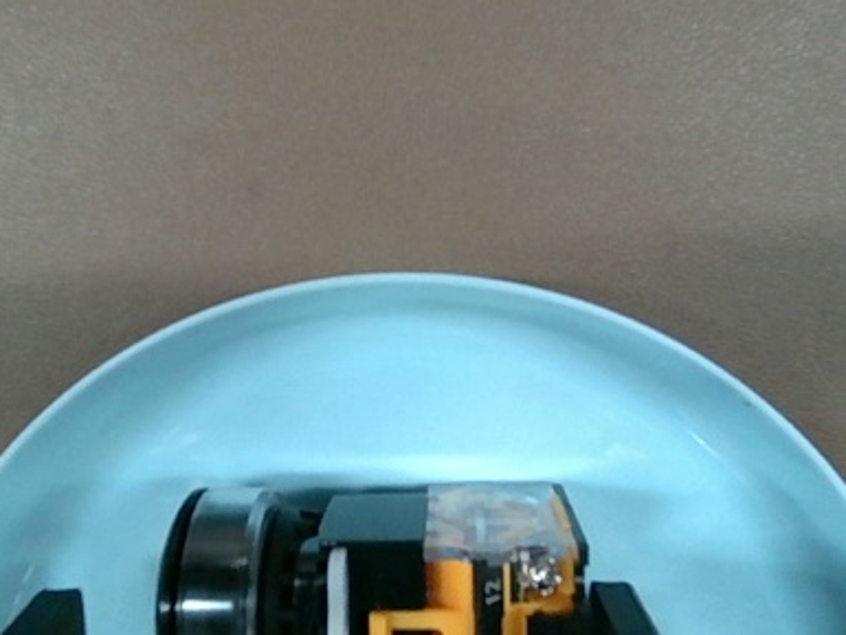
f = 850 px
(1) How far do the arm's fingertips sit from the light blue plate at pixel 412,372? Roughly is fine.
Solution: about 2 in
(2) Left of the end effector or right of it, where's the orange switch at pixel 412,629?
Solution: right
